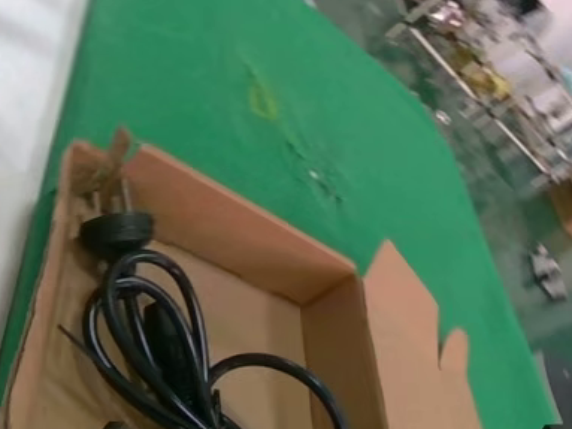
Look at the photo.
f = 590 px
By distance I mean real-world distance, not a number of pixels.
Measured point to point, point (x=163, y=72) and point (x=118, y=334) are 23.8 centimeters apart.
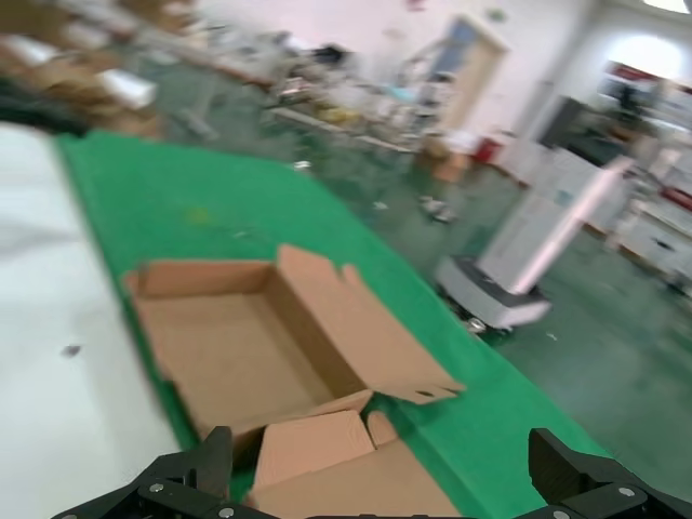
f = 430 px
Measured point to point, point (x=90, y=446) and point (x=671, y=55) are 728.1 centimeters apart.
